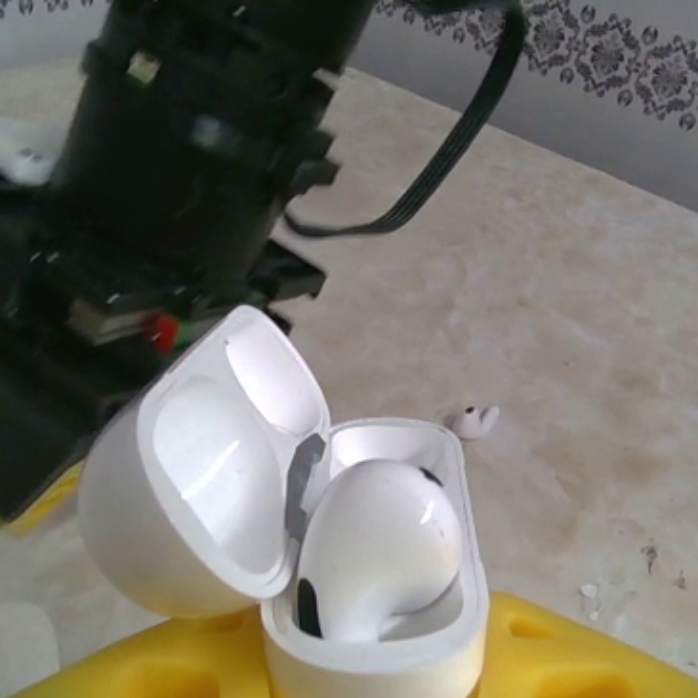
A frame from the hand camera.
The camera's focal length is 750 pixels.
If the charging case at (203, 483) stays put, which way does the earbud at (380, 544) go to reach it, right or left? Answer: Left.
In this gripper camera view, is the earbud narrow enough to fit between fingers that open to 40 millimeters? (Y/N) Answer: Y.
